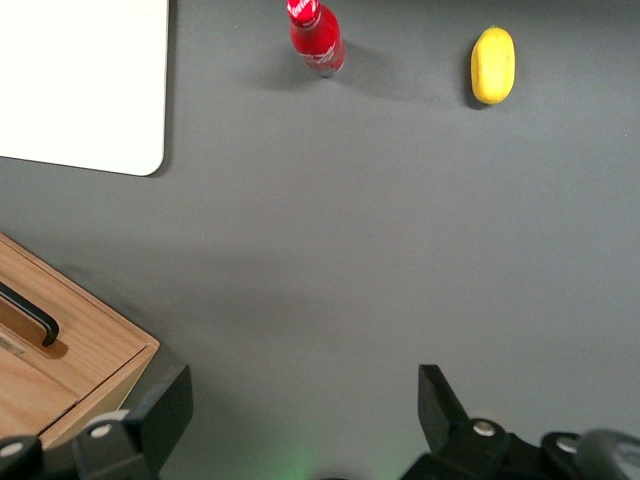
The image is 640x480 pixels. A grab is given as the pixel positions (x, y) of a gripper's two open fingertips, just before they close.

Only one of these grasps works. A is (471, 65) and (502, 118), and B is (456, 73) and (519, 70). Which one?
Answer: B

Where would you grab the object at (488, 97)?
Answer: [[459, 72], [516, 68]]

